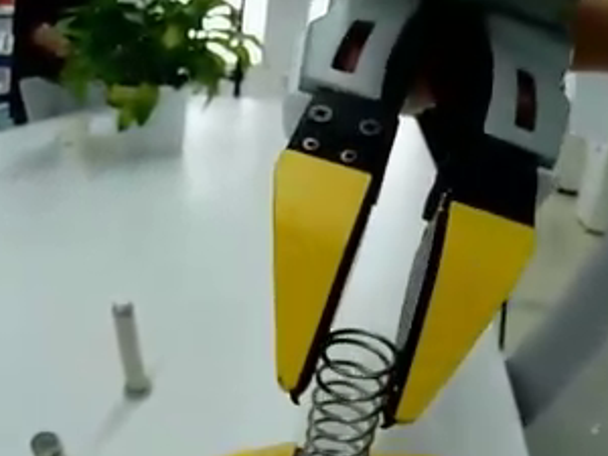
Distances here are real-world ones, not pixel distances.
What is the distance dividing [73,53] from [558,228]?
3.406 metres

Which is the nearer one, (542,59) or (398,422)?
(398,422)

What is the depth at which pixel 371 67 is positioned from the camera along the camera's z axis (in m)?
0.106

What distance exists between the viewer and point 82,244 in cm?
38.3

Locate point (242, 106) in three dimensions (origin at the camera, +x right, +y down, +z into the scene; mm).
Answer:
(-238, -460, 1576)

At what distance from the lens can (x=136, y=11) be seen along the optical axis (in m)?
0.636

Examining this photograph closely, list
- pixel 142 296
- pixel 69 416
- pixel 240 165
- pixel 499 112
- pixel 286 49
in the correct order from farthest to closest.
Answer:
1. pixel 286 49
2. pixel 240 165
3. pixel 142 296
4. pixel 69 416
5. pixel 499 112

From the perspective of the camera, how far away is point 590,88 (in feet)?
12.067

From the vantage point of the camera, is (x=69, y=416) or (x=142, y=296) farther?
(x=142, y=296)

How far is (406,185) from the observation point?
2.196ft

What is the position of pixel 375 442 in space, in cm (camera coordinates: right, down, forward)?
(3.5, 10.8, 19.5)

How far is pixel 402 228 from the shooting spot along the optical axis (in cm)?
48.5

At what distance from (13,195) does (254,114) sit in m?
0.932

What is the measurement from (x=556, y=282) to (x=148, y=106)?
7.417ft

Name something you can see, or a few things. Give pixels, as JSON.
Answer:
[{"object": "spring", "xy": [343, 432]}]

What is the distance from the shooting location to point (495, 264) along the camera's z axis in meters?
0.080

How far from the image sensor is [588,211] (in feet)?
9.939

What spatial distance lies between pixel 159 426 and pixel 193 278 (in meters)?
0.158
